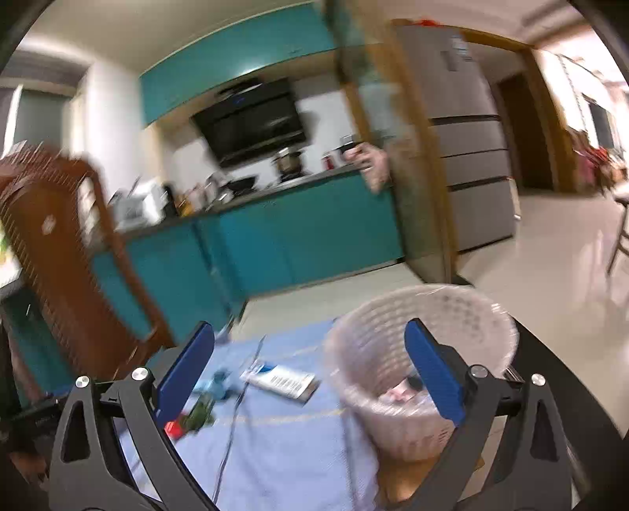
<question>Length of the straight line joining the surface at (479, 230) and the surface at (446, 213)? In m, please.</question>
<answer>About 0.83 m</answer>
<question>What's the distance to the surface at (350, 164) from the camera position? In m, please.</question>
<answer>About 1.56 m</answer>
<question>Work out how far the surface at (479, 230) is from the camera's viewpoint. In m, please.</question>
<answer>About 1.47 m</answer>
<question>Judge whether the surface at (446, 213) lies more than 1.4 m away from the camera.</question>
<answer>No</answer>
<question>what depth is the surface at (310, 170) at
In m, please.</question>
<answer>About 2.06 m</answer>
